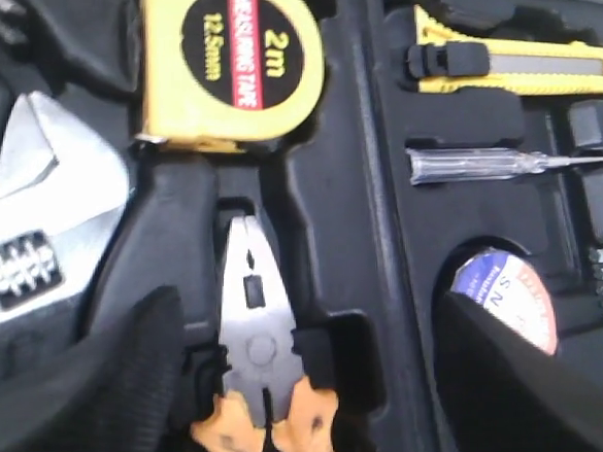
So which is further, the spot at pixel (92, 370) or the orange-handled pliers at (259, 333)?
orange-handled pliers at (259, 333)
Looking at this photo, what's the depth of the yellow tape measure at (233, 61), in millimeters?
154
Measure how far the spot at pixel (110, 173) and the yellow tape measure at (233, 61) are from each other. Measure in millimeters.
51
